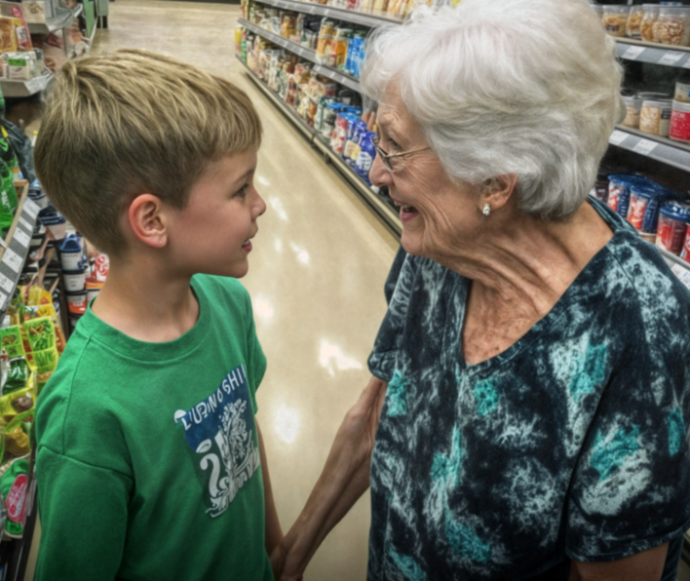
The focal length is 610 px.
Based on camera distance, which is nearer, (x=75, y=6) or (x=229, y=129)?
(x=229, y=129)

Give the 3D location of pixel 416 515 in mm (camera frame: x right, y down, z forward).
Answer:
(132, 414, 1127)

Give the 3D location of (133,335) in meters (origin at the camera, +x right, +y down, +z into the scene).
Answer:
(-0.34, 0.07, 0.97)

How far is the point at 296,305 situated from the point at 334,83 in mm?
3366

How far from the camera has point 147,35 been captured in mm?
11549

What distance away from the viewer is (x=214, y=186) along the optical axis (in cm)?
98

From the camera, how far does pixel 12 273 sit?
72.1 inches

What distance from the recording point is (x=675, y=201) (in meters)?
2.38

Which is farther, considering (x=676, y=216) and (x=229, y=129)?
(x=676, y=216)

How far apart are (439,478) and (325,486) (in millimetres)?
374

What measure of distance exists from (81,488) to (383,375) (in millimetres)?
641

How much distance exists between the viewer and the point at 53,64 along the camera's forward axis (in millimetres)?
4653

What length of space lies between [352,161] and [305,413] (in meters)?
2.88

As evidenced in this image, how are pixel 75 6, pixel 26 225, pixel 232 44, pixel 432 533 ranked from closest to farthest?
pixel 432 533, pixel 26 225, pixel 75 6, pixel 232 44

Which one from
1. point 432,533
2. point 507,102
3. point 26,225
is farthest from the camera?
point 26,225

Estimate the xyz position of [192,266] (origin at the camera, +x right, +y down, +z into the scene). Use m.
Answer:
(-0.25, -0.04, 1.01)

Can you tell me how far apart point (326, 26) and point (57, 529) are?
542cm

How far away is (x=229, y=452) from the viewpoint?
3.53ft

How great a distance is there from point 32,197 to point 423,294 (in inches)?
84.2

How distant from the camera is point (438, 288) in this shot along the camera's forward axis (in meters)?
1.18

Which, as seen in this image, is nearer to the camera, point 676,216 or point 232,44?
point 676,216

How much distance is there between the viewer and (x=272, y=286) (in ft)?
12.0

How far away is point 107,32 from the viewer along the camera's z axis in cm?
1162
